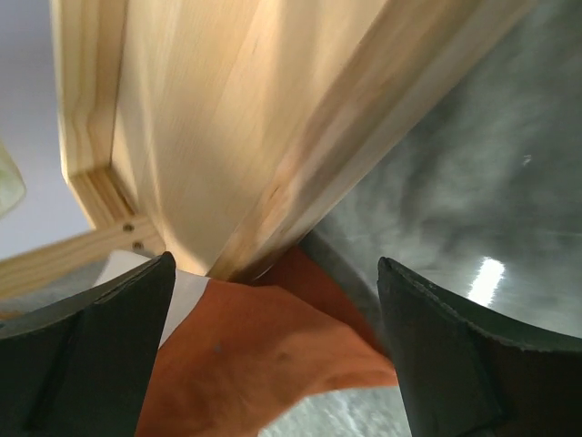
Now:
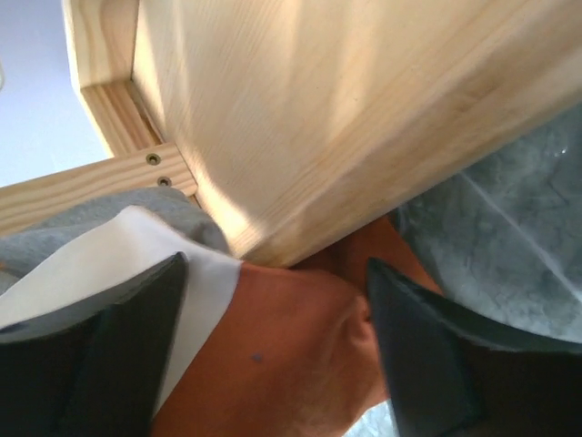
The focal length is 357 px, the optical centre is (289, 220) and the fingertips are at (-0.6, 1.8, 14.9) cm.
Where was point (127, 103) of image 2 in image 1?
[107, 185]
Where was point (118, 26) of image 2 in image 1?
[100, 129]
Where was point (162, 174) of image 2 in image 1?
[136, 239]
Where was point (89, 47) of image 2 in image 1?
[77, 146]
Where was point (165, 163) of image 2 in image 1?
[138, 230]
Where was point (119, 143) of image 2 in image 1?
[101, 219]
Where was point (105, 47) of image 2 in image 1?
[89, 143]
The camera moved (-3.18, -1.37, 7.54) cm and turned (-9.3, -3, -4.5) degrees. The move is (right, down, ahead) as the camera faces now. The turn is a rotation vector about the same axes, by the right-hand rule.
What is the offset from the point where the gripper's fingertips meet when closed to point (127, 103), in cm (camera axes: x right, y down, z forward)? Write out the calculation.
Match in image 1: (107, 185)
Lens distortion: small
With the camera's turn undone = (107, 185) rotated by (9.3, 3, 4.5) degrees = (130, 113)
Parallax in y = 113 − 103 = 10 px
Pixels from centre = 113 − 220 = -107 px
Depth = (focal length × move down − pixels from centre × move ahead) ÷ parallax = (357 × (-1.37) − (-107) × 7.54) ÷ 10 = (-489.09 − (-806.78)) ÷ 10 = 317.69 ÷ 10 = 31.8 cm
Right of the camera ≈ -14.6 cm
Down from the camera ≈ -10.6 cm
From the fingertips = (right, down, depth) − fingertips = (-14.6, -10.6, 31.8) − (-0.6, 1.8, 14.9) = (-14.0, -12.4, 16.9) cm
Is that point where the fingertips would close? no
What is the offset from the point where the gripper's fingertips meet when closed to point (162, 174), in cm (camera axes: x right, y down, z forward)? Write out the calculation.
Match in image 1: (136, 239)
Lens distortion: small
With the camera's turn undone = (136, 239) rotated by (9.3, 3, 4.5) degrees = (158, 170)
Parallax in x = 158 − 162 = -4 px, too small to triangulate
Depth ≈ 28.5 cm
Right of the camera = (x − centre x) × depth ÷ focal length = (162 − 289) × 28.5 ÷ 357 = -10.1 cm
Down from the camera = (y − centre y) × depth ÷ focal length = (174 − 220) × 28.5 ÷ 357 = -3.7 cm
From the fingertips = (right, down, depth) − fingertips = (-10.1, -3.7, 28.5) − (-0.6, 1.8, 14.9) = (-9.5, -5.5, 13.6) cm
Is that point where the fingertips would close? no
